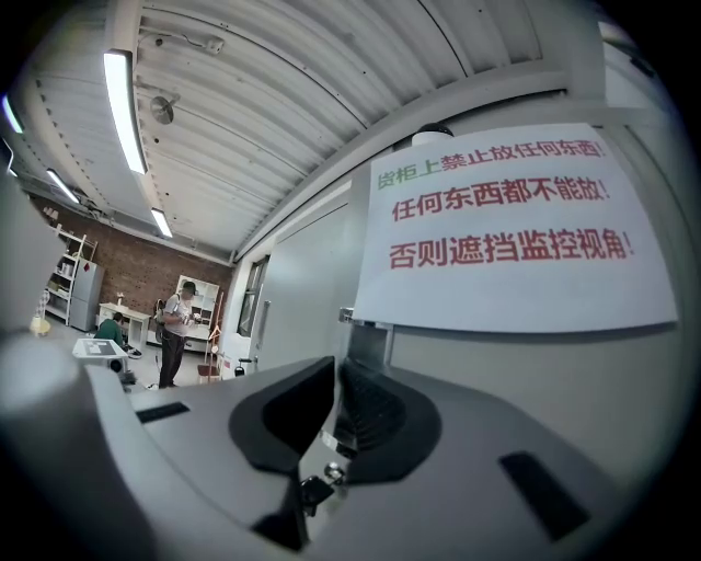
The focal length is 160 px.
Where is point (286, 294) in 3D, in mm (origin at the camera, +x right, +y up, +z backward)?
(-100, -26, -271)

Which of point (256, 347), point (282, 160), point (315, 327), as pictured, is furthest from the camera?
point (282, 160)

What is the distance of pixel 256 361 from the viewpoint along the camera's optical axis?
30.6cm

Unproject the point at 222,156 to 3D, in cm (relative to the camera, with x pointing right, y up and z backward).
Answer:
(-116.8, 117.4, -114.5)

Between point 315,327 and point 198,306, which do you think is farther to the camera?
point 198,306

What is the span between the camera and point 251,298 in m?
3.157

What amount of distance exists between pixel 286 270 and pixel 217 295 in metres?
4.546

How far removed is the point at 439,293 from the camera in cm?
10.4

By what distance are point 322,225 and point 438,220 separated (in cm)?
17.4

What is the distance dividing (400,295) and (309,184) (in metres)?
1.509

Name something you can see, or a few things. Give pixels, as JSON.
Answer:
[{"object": "paper notice", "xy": [503, 219]}, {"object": "key", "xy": [317, 482]}]

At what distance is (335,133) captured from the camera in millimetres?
991

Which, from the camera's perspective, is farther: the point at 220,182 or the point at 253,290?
the point at 253,290

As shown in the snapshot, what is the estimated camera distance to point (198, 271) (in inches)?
130.79

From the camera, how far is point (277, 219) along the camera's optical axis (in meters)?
1.885

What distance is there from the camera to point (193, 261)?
3230mm

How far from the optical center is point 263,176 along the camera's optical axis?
1454 millimetres

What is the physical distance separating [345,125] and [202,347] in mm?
5108
